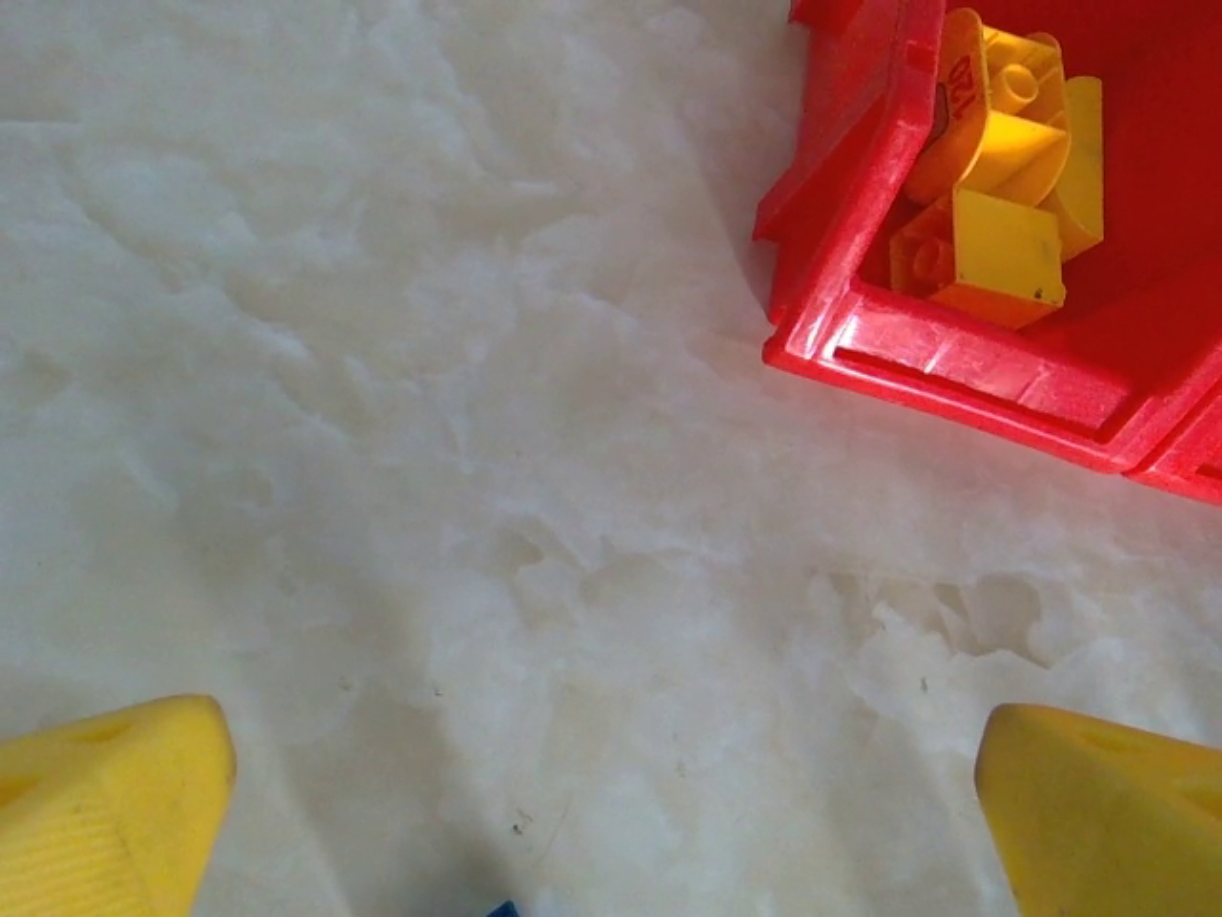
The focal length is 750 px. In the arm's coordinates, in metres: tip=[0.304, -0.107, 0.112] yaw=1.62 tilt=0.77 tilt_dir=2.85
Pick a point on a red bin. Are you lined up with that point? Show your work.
Red bin: at (1110, 383)
Going straight down, the gripper lands at: (478, 703)
Error right in the picture ≈ 0.163 m
Error up in the picture ≈ 0.086 m
Picture right, in the arm's axes = (cos(yaw), sin(yaw)) = (cos(1.62), sin(1.62)) = (-0.049, 0.999)
Picture up, in the arm's axes = (-sin(yaw), cos(yaw)) = (-0.999, -0.049)
Move = error right · picture right + error up · picture up = 0.163 · (-0.049, 0.999) + 0.086 · (-0.999, -0.049) = (-0.094, 0.159) m
New position = tip + move = (0.304, -0.107) + (-0.094, 0.159) = (0.210, 0.052) m
Length of the move = √((-0.094)² + 0.159²) = 0.185 m
Lined up (within 0.02 m)? 0.185 ≥ 0.02, so no
